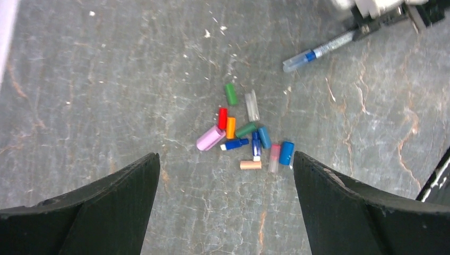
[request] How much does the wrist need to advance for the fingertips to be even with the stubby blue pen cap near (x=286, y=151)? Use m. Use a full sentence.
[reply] Only counting the approach direction, the stubby blue pen cap near (x=286, y=151) is forward of the fingertip plane by 0.094m.
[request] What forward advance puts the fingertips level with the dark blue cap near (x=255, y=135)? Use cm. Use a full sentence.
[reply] Only counting the approach direction, the dark blue cap near (x=255, y=135) is forward of the fingertip plane by 12.0cm.
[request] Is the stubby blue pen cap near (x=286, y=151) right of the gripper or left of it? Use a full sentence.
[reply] The side of the gripper that the stubby blue pen cap near (x=286, y=151) is on is the right.
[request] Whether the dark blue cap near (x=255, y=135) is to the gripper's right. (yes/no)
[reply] yes
